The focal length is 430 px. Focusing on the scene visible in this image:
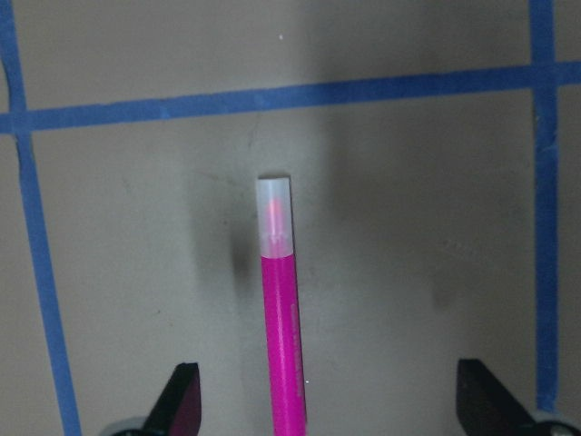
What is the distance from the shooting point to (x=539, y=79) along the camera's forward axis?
17.9 cm

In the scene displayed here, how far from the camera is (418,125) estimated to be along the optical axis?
186 millimetres

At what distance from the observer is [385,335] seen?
0.207 meters

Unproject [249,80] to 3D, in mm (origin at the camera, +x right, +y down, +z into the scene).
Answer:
(-22, -60, 188)

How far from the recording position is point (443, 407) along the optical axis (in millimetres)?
212

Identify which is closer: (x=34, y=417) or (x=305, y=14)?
(x=305, y=14)

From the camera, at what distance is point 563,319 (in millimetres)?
199

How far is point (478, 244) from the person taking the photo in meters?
0.195

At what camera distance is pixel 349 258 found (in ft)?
0.661

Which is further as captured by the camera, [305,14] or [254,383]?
[254,383]

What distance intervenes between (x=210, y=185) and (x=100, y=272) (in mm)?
72

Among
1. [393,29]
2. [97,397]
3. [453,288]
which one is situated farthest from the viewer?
[97,397]

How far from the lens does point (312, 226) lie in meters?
0.199

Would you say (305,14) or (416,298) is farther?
(416,298)

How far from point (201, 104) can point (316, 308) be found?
0.362 ft

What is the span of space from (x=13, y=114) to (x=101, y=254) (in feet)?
0.250

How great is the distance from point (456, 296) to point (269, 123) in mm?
119

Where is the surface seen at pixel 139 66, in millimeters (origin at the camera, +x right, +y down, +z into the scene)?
(-71, -67, 190)

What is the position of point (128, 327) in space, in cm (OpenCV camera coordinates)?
(-8.7, 5.7, 21.7)

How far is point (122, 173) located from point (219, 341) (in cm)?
9.5

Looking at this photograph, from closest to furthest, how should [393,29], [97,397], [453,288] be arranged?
[393,29] → [453,288] → [97,397]

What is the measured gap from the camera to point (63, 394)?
0.223 metres

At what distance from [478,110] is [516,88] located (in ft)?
0.058
